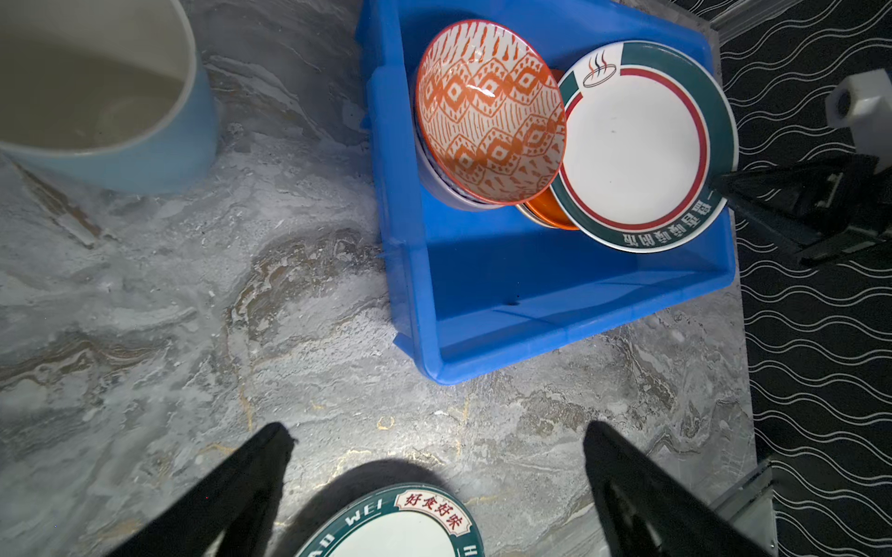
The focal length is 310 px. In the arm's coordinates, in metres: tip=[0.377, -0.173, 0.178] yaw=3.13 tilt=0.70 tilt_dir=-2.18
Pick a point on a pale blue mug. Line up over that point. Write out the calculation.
Pale blue mug: at (109, 114)
Spot straight below the gripper: (342, 350)
Error right in the image ≈ -0.142 m
Error up in the image ≈ 0.143 m
Image right, in the arm's axes = (cos(yaw), sin(yaw)) = (cos(3.13), sin(3.13)) = (-1.000, 0.012)
Image up, in the arm's axes = (-sin(yaw), cos(yaw)) = (-0.012, -1.000)
Move = error right * image right + error up * image up = -0.142 * (-1.000, 0.012) + 0.143 * (-0.012, -1.000) = (0.140, -0.145) m
Target = tip + move = (0.377, -0.173) + (0.140, -0.145) = (0.517, -0.318) m
Length of the move = sqrt(0.140^2 + (-0.145)^2) = 0.202 m
Lined up to begin with (within 0.02 m)? 0.202 >= 0.02, so no
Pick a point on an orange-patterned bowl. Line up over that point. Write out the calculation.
Orange-patterned bowl: at (488, 95)
Spot straight below the gripper: (342, 350)
Error right in the image ≈ 0.098 m
Error up in the image ≈ 0.187 m
Image right, in the arm's axes = (cos(yaw), sin(yaw)) = (cos(3.13), sin(3.13)) = (-1.000, 0.012)
Image up, in the arm's axes = (-sin(yaw), cos(yaw)) = (-0.012, -1.000)
Move = error right * image right + error up * image up = 0.098 * (-1.000, 0.012) + 0.187 * (-0.012, -1.000) = (-0.100, -0.186) m
Target = tip + move = (0.377, -0.173) + (-0.100, -0.186) = (0.277, -0.359) m
Length of the move = sqrt((-0.100)^2 + (-0.186)^2) = 0.211 m
Lined up to begin with (within 0.02 m)? 0.211 >= 0.02, so no
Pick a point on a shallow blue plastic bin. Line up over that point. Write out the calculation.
Shallow blue plastic bin: at (503, 288)
Spot straight below the gripper: (342, 350)
Error right in the image ≈ 0.151 m
Error up in the image ≈ 0.045 m
Image right, in the arm's axes = (cos(yaw), sin(yaw)) = (cos(3.13), sin(3.13)) = (-1.000, 0.012)
Image up, in the arm's axes = (-sin(yaw), cos(yaw)) = (-0.012, -1.000)
Move = error right * image right + error up * image up = 0.151 * (-1.000, 0.012) + 0.045 * (-0.012, -1.000) = (-0.152, -0.043) m
Target = tip + move = (0.377, -0.173) + (-0.152, -0.043) = (0.225, -0.216) m
Length of the move = sqrt((-0.152)^2 + (-0.043)^2) = 0.158 m
Lined up to begin with (within 0.02 m)? 0.158 >= 0.02, so no
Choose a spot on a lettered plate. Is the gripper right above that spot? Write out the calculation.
Lettered plate: at (652, 128)
Spot straight below the gripper: (342, 350)
Error right in the image ≈ 0.267 m
Error up in the image ≈ 0.185 m
Image right, in the arm's axes = (cos(yaw), sin(yaw)) = (cos(3.13), sin(3.13)) = (-1.000, 0.012)
Image up, in the arm's axes = (-sin(yaw), cos(yaw)) = (-0.012, -1.000)
Move = error right * image right + error up * image up = 0.267 * (-1.000, 0.012) + 0.185 * (-0.012, -1.000) = (-0.269, -0.182) m
Target = tip + move = (0.377, -0.173) + (-0.269, -0.182) = (0.108, -0.355) m
Length of the move = sqrt((-0.269)^2 + (-0.182)^2) = 0.325 m
Lined up (within 0.02 m)? 0.325 >= 0.02, so no
